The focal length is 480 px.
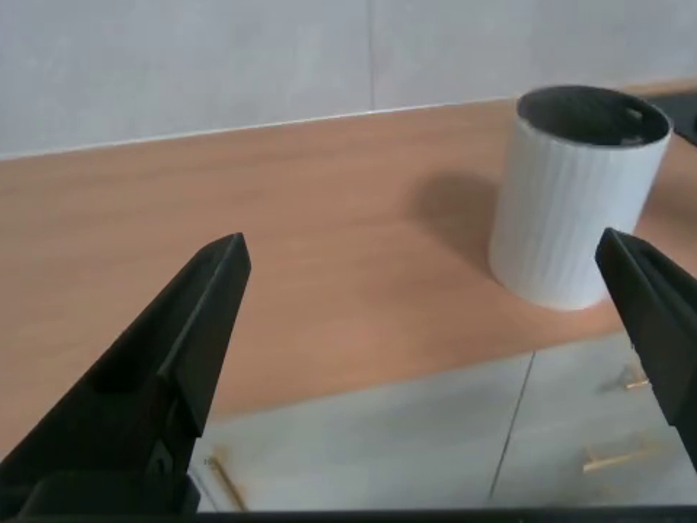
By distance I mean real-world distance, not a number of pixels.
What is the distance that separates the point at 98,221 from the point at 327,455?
0.466 metres

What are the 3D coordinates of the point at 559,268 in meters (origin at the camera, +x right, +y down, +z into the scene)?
(0.226, 0.007, 0.483)

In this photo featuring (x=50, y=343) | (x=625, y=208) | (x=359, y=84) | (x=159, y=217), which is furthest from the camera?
(x=359, y=84)

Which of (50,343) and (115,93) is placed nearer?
(50,343)

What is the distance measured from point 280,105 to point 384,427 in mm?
616

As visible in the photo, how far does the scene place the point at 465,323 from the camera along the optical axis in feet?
1.703

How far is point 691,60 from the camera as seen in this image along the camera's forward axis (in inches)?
39.27

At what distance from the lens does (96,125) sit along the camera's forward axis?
33.79 inches

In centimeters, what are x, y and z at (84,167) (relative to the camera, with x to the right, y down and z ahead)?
(-43.9, -15.7, 82.6)

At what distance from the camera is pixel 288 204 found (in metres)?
0.713

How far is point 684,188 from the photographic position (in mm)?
698

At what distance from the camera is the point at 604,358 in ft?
1.894

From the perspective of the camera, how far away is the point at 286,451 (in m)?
0.544

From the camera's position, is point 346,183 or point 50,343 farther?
point 346,183

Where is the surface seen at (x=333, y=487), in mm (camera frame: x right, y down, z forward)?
(-20, 322, 665)

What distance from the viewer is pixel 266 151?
2.735 ft

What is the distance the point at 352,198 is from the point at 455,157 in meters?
0.207

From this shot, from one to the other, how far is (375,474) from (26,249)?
0.572 meters

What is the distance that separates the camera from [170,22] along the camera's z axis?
0.773 metres

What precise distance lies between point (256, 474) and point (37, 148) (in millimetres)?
692

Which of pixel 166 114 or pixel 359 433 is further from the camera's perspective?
pixel 166 114

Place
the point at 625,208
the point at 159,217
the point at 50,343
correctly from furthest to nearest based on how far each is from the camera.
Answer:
the point at 159,217 > the point at 50,343 > the point at 625,208

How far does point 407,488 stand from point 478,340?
0.373 meters
